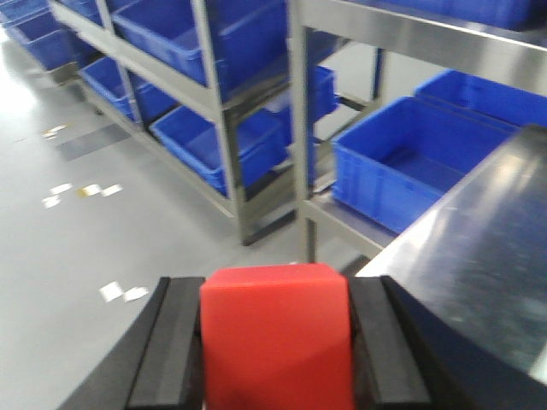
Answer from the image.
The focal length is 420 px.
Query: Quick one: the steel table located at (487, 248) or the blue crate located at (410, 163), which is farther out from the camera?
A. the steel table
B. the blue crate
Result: B
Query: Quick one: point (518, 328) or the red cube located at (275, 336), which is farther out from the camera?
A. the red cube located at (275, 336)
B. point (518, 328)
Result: B
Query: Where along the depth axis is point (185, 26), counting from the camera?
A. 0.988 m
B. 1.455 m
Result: B
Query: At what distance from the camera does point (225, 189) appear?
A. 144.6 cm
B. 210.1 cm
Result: A
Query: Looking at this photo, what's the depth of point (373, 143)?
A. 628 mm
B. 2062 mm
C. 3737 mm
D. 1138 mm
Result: D
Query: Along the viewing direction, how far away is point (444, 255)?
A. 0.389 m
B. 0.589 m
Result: A
